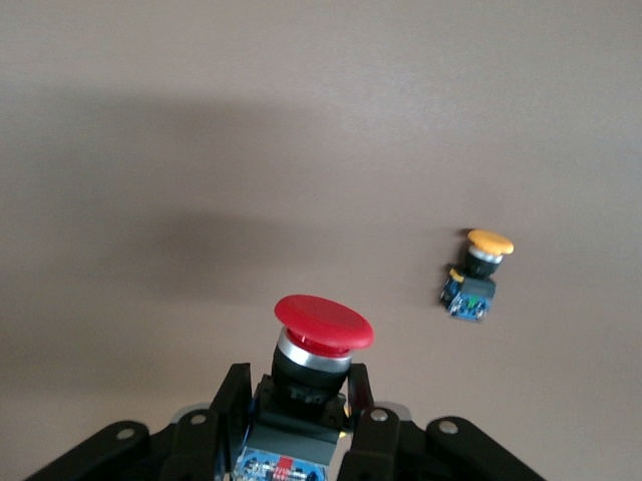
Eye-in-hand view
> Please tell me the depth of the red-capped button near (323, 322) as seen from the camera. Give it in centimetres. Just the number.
15
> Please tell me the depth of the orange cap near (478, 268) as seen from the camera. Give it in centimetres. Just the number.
33
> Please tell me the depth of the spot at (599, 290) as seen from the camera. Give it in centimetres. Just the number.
38
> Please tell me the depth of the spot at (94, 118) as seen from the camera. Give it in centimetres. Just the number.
29
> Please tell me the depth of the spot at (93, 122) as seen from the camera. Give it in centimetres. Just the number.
29
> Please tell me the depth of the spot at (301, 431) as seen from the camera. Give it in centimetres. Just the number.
14
